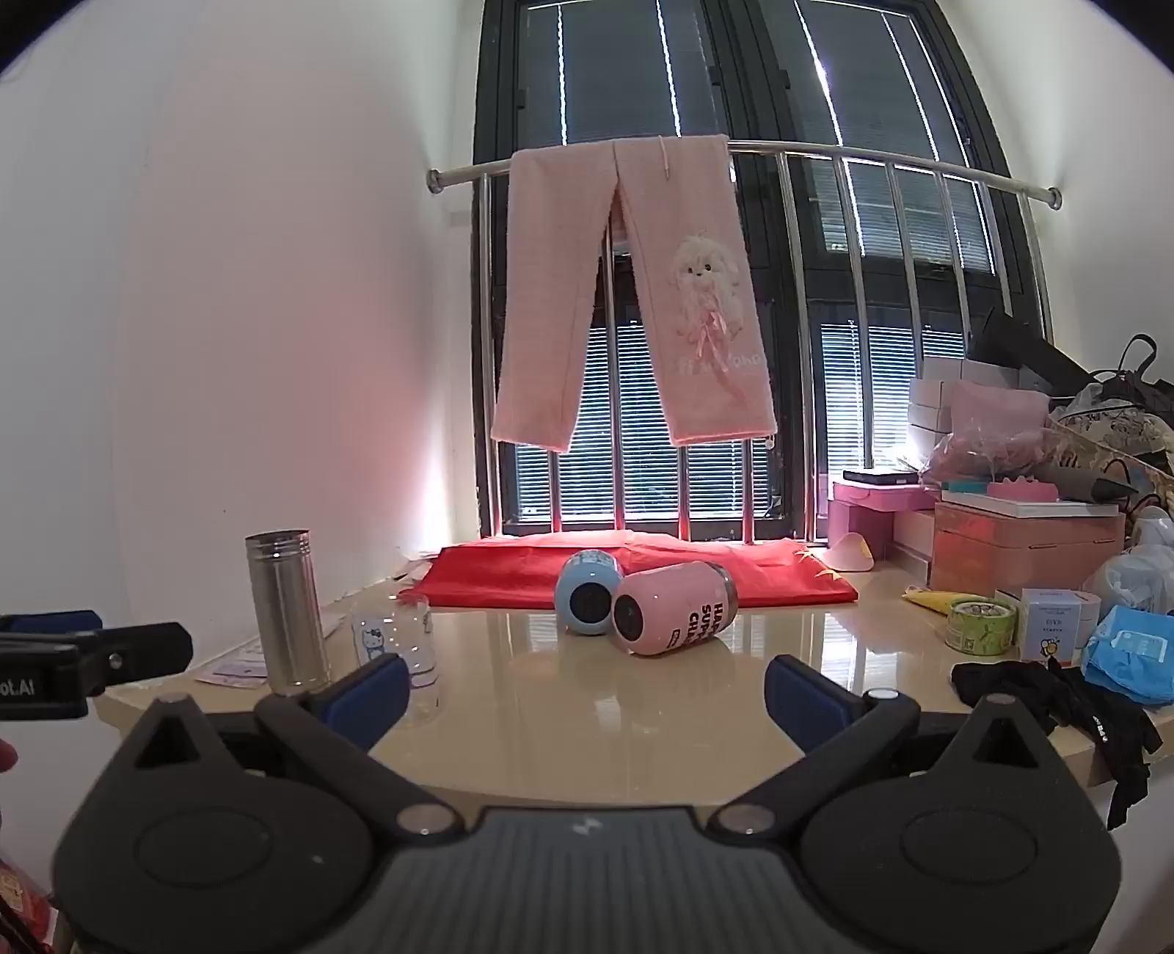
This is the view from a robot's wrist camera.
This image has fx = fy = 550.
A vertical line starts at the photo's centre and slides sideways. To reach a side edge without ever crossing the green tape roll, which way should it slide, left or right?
left
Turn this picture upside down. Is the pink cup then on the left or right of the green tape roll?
right
